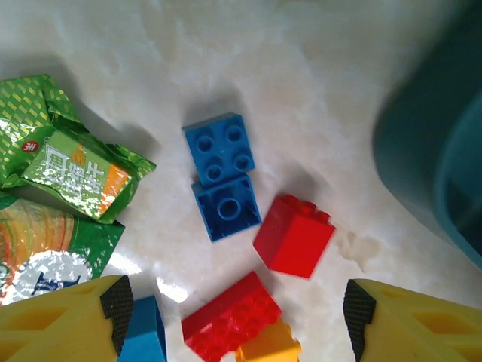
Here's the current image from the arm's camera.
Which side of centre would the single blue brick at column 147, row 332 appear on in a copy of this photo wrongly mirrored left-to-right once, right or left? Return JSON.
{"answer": "right"}

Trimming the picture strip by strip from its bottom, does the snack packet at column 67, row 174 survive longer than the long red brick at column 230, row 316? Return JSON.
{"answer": "yes"}

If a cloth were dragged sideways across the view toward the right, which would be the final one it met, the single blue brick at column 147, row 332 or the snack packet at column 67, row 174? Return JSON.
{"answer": "the single blue brick"}

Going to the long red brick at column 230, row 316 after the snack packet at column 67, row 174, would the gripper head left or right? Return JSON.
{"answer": "right"}

